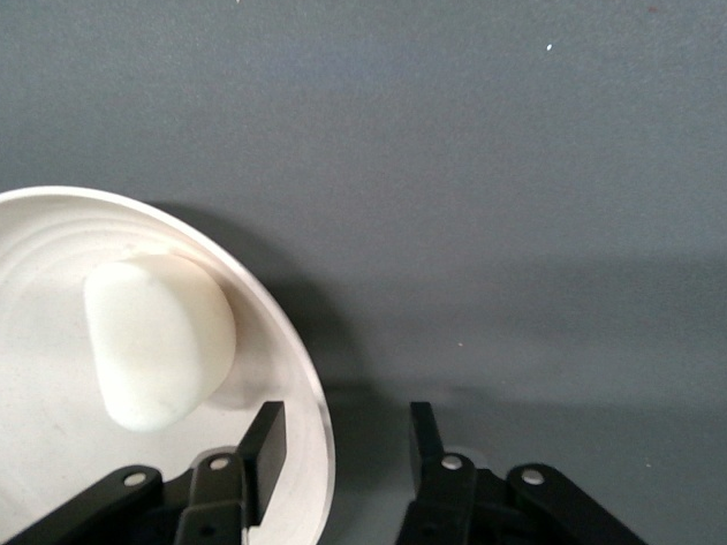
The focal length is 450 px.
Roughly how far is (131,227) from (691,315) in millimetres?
216

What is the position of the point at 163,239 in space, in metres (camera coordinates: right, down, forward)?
(-0.080, -0.013, 0.178)

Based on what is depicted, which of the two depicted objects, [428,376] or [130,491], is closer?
[130,491]

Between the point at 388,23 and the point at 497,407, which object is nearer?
the point at 388,23

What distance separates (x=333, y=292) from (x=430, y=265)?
40 millimetres

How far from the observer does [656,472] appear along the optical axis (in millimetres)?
177

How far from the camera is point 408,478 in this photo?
0.195 metres

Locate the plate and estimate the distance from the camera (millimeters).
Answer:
[52,365], 203 millimeters

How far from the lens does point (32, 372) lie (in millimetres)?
204

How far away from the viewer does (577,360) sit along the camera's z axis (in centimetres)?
17.1

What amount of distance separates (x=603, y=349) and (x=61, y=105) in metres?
0.235

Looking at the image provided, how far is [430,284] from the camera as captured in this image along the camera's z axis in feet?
0.567

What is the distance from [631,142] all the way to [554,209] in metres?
0.033

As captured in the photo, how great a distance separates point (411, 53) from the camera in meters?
0.155

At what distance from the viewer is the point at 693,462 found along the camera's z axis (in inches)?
6.86

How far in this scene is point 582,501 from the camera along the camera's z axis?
97 millimetres

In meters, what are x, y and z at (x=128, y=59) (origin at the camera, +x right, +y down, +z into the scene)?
(-0.090, -0.082, 0.171)

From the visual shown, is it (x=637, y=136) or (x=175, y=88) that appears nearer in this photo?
(x=637, y=136)
